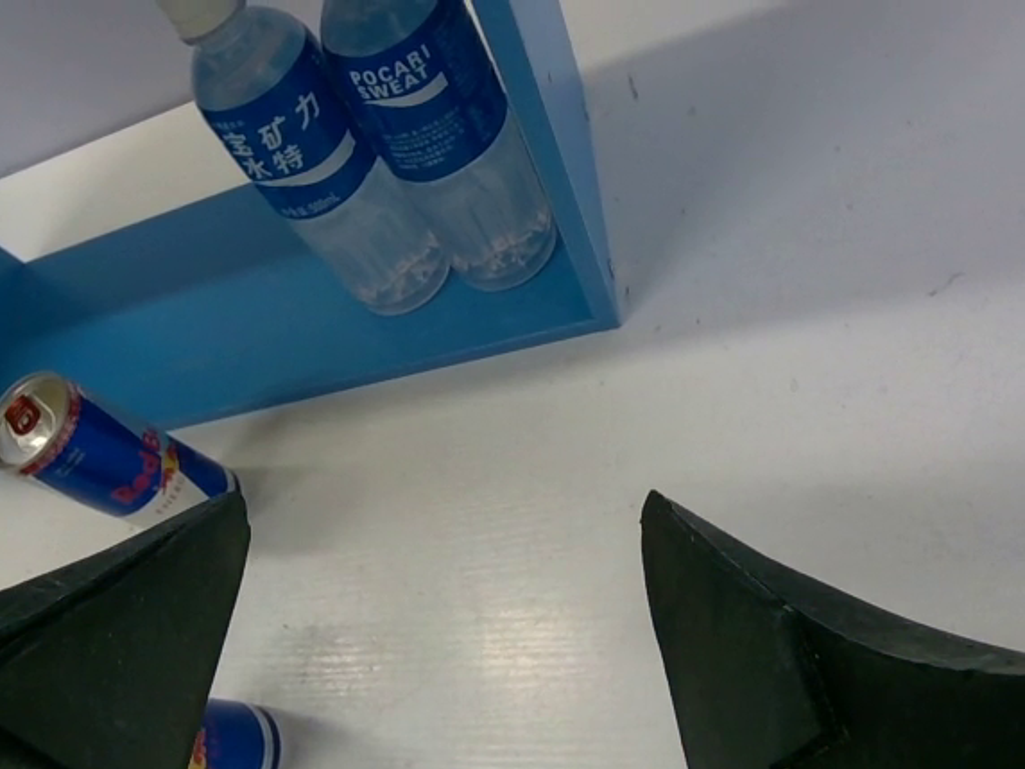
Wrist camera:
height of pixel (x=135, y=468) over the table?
Its height is 84 millimeters.

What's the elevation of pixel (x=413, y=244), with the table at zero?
It's 53 millimeters up.

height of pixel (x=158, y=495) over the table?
Its height is 63 millimeters.

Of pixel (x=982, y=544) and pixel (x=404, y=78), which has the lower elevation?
It's pixel (x=982, y=544).

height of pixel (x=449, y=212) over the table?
It's 81 millimeters up.

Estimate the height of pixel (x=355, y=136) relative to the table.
Its height is 129 millimeters.

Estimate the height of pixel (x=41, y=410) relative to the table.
Its height is 133 millimeters.

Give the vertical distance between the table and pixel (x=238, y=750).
It's 36 millimeters up.

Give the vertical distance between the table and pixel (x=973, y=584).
Its height is 0 millimeters.

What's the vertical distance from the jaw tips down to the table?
I'd estimate 202 millimeters.

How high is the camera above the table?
It's 333 millimeters up.

